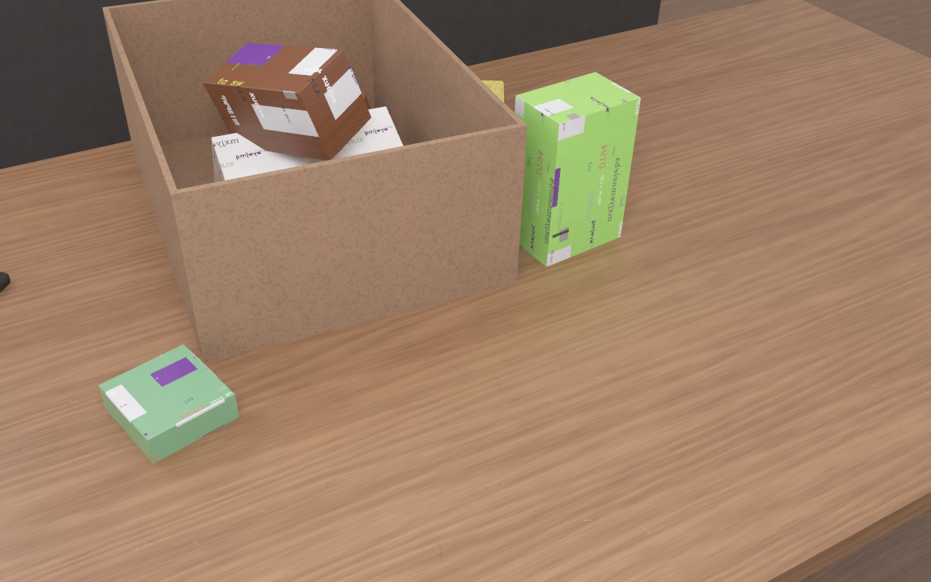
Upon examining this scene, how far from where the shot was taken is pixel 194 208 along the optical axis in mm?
731

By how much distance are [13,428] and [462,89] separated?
0.494m

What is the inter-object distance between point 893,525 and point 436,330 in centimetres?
40.4

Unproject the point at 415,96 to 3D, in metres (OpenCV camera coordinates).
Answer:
(-0.055, -0.213, 1.045)

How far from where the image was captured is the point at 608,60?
1.333m

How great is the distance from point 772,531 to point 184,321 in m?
0.529

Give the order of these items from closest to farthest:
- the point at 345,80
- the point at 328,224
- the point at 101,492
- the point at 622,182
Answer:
the point at 101,492
the point at 328,224
the point at 345,80
the point at 622,182

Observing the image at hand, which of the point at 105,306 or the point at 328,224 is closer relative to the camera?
the point at 328,224

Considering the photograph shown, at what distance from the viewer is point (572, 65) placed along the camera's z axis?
1.316 metres

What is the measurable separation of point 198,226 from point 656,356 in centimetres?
40.3

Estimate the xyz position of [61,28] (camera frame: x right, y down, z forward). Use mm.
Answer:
(-562, -366, 1326)

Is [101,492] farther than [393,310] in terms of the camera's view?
No

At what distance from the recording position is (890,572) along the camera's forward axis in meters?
1.486

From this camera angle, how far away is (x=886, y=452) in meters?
0.754

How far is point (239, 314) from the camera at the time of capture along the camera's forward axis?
80.6 cm

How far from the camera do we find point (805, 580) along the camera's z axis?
1470 millimetres

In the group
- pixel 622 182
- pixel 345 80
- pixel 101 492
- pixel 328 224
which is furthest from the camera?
pixel 622 182

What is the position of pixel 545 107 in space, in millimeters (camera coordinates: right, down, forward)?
(73, -167, 868)

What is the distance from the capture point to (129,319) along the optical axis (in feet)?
2.837

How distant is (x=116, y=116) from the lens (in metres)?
1.434

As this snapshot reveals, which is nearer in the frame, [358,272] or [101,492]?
[101,492]

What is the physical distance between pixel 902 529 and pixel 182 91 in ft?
4.235

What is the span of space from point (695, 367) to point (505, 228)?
210mm
